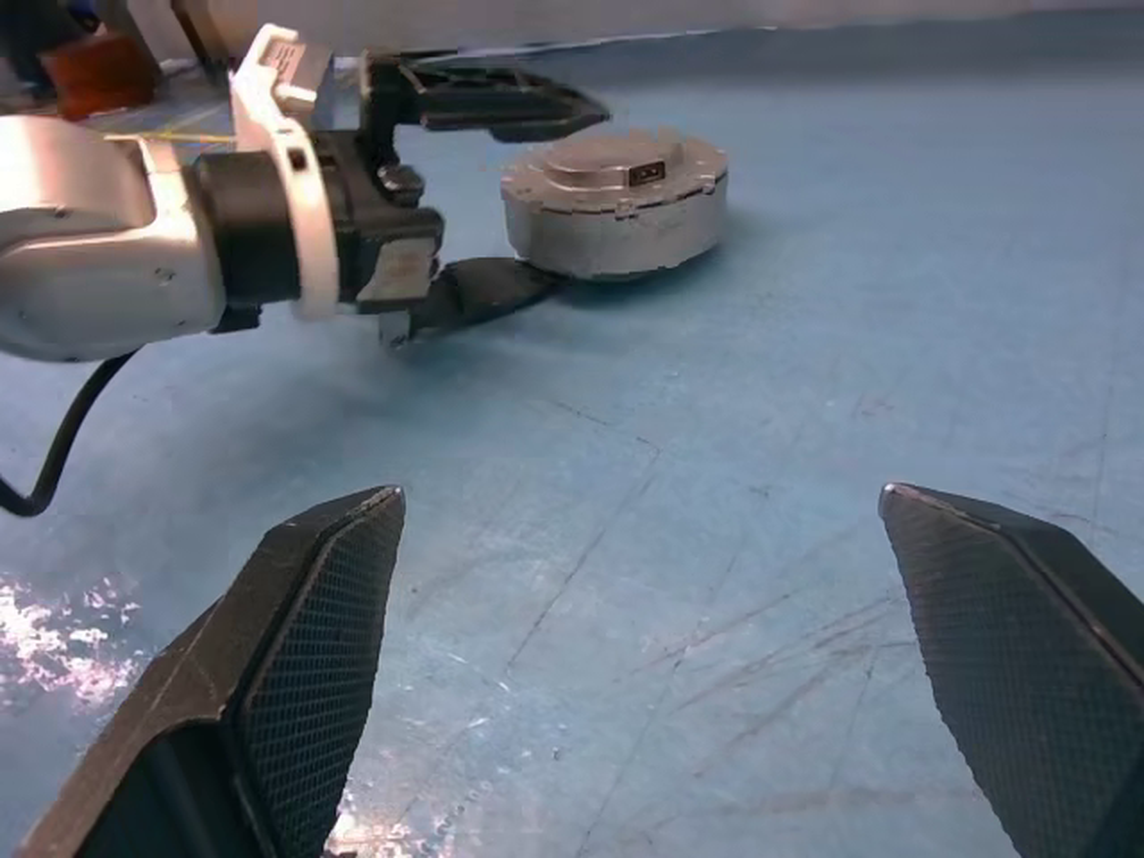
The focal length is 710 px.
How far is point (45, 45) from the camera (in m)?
0.791
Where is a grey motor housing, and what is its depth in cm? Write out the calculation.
Pixel: (630, 204)
Edges: (504, 204), (726, 204)
Size in pixels = 726 - 504 = 222 px
Actual size ≈ 8.9 cm
Distance from the camera = focal length × actual size / size in pixels = 710 × 8.9 / 222 = 28.5 cm
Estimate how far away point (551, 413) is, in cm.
24.0
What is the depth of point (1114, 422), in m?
0.188
